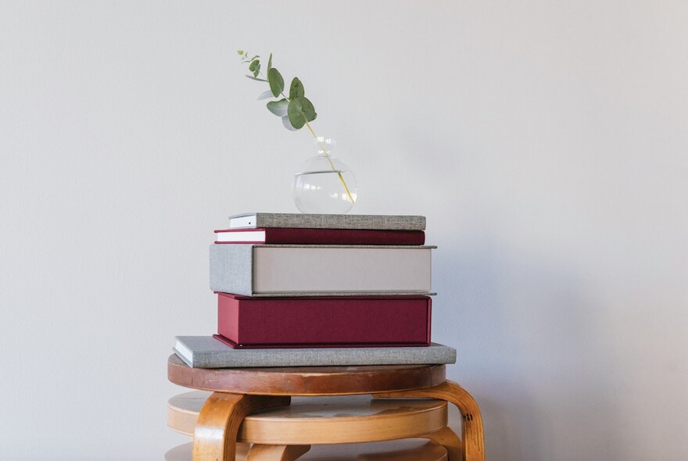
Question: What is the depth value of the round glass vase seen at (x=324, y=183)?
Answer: 154.5 centimetres from the camera.

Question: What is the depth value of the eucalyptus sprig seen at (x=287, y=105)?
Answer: 163.8 centimetres from the camera.

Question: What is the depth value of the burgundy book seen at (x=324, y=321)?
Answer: 139.1 centimetres from the camera.

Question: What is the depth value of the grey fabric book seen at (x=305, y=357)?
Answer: 134.2 centimetres from the camera.

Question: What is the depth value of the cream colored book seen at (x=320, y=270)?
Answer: 138.8 centimetres from the camera.

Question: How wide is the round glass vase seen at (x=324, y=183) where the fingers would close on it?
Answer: I'd say 8.3 centimetres.

